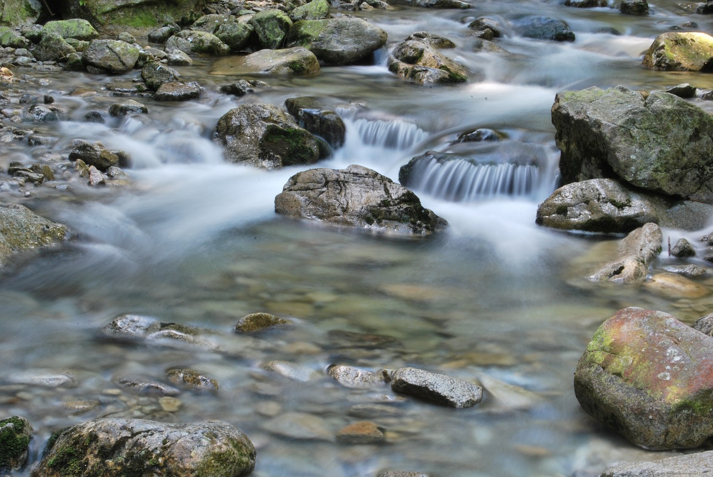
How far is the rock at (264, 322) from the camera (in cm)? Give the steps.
Endpoints: (235, 331), (285, 320)
True size ≈ 35.8 cm
Size in the image = √((285 - 235)² + (331 - 320)²) = 51 px
Focal length ≈ 660 px
Distance = focal length × true size / size in the image = 660 × 35.8 / 51 = 463.3 cm
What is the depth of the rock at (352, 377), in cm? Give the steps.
Endpoints: (327, 373), (383, 381)
True size ≈ 34.0 cm
Size in the image = √((383 - 327)² + (381 - 373)²) = 57 px
Distance = focal length × true size / size in the image = 660 × 34.0 / 57 = 393.7 cm
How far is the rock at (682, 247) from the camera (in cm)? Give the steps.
Endpoints: (669, 252), (695, 252)
True size ≈ 24.6 cm
Size in the image = 695 - 669 = 26 px
Distance = focal length × true size / size in the image = 660 × 24.6 / 26 = 624.5 cm
